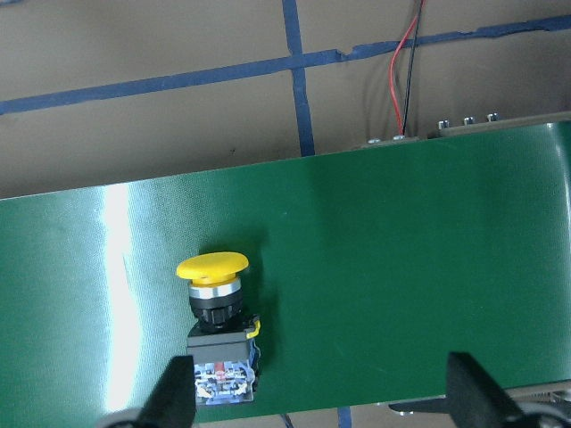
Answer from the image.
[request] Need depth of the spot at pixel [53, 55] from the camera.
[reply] About 31.0 centimetres
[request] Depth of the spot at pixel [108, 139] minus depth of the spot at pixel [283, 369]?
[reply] About 6.4 centimetres
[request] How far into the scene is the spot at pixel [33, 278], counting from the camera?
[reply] About 25.2 centimetres
